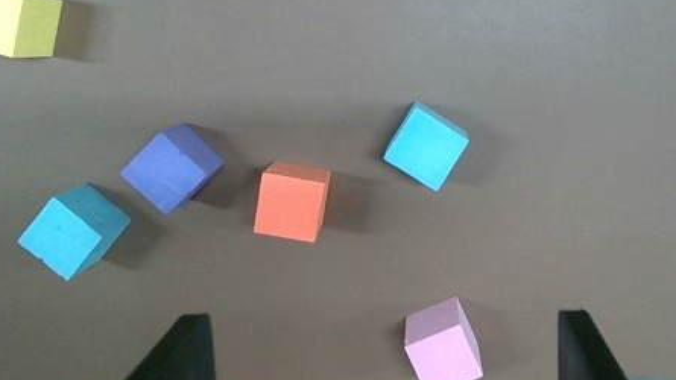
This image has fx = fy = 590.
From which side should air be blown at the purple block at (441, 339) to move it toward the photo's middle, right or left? right
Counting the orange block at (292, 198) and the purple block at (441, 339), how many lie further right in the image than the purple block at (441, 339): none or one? none
